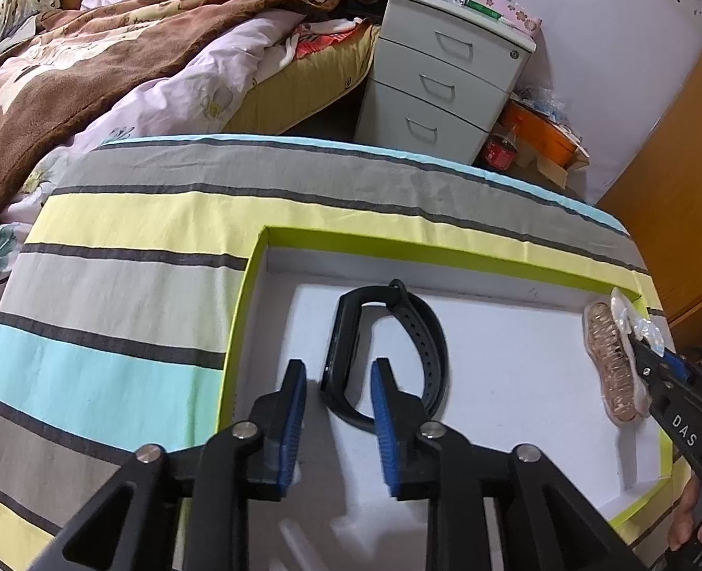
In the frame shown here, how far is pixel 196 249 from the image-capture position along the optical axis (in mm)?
156

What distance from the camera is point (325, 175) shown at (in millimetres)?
202

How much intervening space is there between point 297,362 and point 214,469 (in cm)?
5.8

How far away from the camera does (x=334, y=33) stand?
64.4cm

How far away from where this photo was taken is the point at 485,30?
1.803 feet

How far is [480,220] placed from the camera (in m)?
0.214

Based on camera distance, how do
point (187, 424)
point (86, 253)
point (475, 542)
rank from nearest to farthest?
point (475, 542) < point (187, 424) < point (86, 253)

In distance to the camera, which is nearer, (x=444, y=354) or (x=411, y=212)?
(x=444, y=354)

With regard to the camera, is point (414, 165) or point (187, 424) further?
point (414, 165)

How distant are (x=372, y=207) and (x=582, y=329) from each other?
172 mm

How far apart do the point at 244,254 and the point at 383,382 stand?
3.88 inches

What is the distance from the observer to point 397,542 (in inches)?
4.07

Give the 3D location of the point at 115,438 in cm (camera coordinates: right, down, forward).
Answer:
(-10.2, 6.7, 10.1)

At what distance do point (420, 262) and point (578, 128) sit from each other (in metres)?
1.333

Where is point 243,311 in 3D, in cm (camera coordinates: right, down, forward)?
(-4.0, 1.0, 11.6)

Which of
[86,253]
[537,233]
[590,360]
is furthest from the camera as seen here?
[537,233]

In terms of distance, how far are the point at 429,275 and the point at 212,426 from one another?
0.406 feet

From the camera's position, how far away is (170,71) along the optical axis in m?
0.355

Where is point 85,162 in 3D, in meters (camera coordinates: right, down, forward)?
(-0.206, -0.097, 0.173)

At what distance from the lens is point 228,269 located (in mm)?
153

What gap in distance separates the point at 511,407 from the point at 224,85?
0.512 metres

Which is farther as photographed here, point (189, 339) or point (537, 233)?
point (537, 233)

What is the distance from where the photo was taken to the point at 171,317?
135mm
